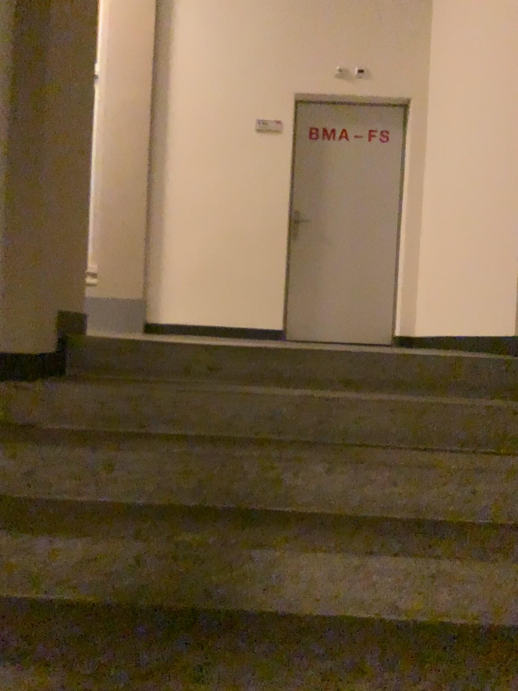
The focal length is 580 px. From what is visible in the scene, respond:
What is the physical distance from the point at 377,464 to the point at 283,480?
0.95 feet

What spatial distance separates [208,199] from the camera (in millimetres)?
4758

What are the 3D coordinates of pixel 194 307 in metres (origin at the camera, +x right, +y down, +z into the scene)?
(-0.52, -0.25, 4.77)

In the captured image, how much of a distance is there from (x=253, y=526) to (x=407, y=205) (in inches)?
153

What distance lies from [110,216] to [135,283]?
58 cm

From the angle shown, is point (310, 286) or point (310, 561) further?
point (310, 286)

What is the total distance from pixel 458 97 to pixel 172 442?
3199 mm

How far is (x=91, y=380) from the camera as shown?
2152 millimetres

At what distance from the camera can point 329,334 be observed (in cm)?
485

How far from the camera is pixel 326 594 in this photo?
1.43m

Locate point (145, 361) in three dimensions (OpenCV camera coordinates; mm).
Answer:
(-454, 96, 2348)

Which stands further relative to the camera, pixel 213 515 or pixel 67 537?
pixel 213 515

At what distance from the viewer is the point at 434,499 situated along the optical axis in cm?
171

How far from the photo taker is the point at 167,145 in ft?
15.5

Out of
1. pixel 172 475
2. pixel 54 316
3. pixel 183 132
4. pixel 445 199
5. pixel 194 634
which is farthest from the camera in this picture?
pixel 183 132

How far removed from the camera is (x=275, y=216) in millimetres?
4738

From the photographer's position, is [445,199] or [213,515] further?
[445,199]

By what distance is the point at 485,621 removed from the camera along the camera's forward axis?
1424mm

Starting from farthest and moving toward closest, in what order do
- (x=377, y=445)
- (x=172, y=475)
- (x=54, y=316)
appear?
(x=54, y=316) → (x=377, y=445) → (x=172, y=475)

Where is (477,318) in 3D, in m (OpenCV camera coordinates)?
(1.29, -0.11, 3.40)

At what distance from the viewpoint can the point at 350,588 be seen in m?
1.43

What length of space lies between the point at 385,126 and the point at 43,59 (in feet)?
11.4

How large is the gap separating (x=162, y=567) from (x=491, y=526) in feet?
2.97
